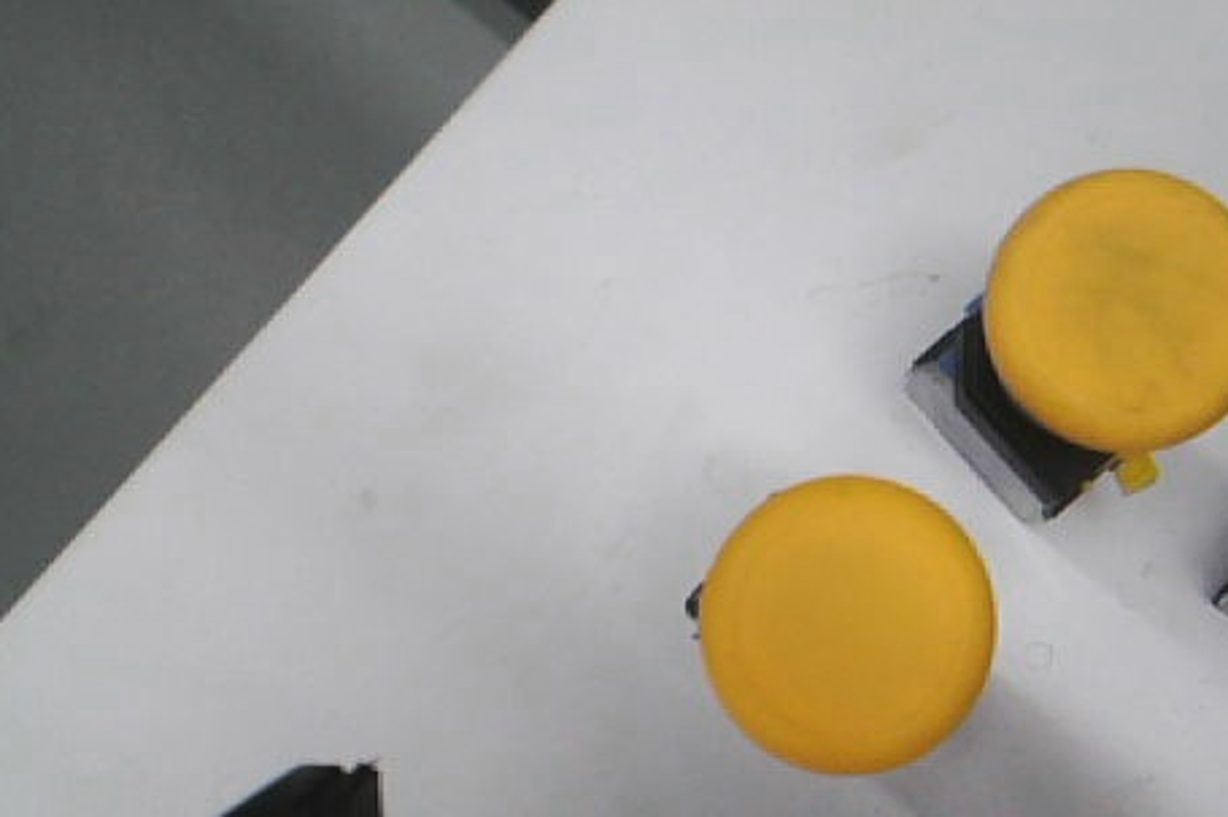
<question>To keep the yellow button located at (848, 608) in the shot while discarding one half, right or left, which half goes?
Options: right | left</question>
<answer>left</answer>
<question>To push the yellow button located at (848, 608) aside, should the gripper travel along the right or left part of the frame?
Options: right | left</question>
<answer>right</answer>
